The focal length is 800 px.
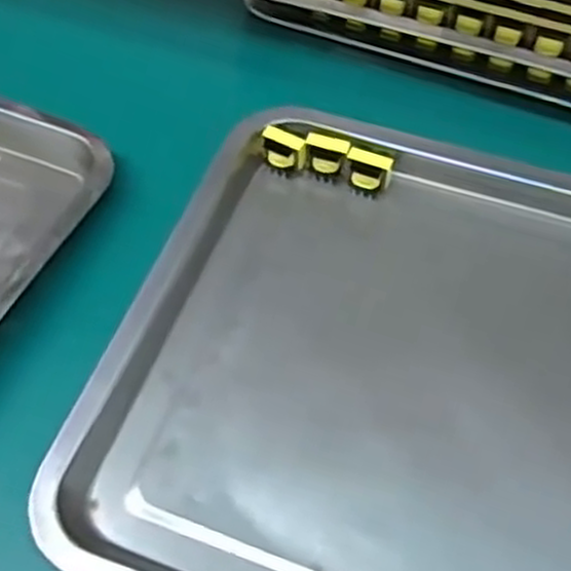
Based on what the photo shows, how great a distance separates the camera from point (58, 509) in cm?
34.8

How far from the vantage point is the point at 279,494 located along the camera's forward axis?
363mm

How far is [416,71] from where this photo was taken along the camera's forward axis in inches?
22.11

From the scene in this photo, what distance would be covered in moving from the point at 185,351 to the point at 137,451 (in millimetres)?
54

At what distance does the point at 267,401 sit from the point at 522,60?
0.854ft

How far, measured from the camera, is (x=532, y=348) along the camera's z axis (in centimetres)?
40.1

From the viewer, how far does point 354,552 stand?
0.348 meters

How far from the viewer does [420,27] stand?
1.601 feet

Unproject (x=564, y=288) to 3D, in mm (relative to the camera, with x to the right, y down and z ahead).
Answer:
(147, 1, 419)

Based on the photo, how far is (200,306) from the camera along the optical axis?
16.33 inches

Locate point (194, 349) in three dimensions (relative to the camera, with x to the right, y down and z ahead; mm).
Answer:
(-45, 31, 401)

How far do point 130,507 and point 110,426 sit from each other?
0.126 feet

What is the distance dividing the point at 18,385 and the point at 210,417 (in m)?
0.104

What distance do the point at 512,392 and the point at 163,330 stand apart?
17.4 centimetres

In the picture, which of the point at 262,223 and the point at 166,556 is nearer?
the point at 166,556

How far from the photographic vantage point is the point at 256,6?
1.770ft

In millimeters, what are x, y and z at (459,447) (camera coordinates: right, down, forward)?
(81, 74, 374)

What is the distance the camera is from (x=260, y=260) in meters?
0.433

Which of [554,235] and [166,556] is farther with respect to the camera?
[554,235]

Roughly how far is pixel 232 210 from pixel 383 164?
88 millimetres
